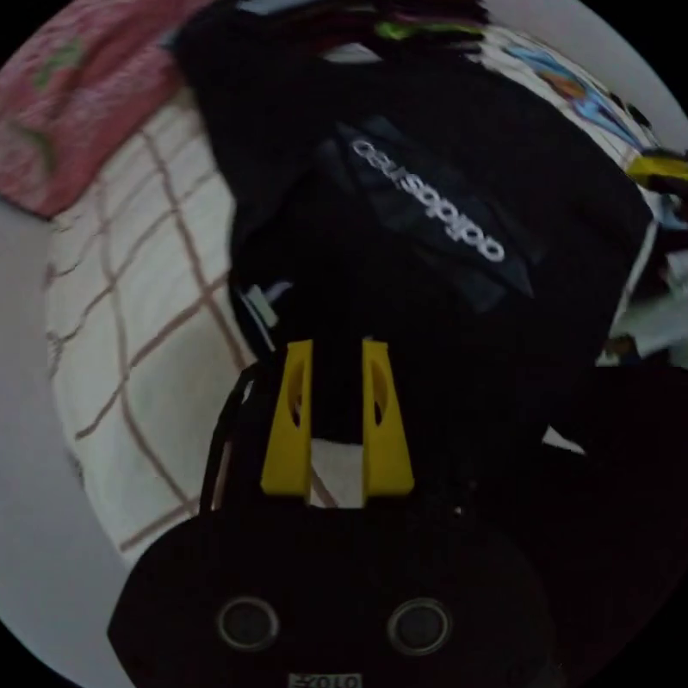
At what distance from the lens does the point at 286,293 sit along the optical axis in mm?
280

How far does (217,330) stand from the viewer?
293 mm

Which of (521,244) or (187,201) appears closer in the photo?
(521,244)

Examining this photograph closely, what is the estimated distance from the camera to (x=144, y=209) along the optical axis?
1.150 ft

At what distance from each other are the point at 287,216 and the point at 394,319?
0.648 ft

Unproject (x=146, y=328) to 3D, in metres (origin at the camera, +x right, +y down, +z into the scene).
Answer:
(-0.312, -0.026, 0.305)

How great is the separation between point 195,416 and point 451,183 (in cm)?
46.7

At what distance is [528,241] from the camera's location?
0.243 meters

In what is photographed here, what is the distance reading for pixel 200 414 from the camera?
0.279 m

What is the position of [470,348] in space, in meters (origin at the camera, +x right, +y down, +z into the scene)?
(0.137, 0.004, 0.244)

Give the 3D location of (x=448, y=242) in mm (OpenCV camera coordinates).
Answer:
(126, -120, 262)

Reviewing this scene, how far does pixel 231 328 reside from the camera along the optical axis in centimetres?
29.2

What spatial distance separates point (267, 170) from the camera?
0.998ft

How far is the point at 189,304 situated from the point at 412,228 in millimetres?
320

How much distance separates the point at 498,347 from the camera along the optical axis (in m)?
0.238

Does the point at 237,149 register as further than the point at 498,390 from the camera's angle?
Yes

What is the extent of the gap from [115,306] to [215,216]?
259 mm

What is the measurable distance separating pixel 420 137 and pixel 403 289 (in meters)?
0.261

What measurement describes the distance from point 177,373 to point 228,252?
18.6cm

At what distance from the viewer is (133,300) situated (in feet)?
1.041

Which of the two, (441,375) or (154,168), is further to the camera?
(154,168)
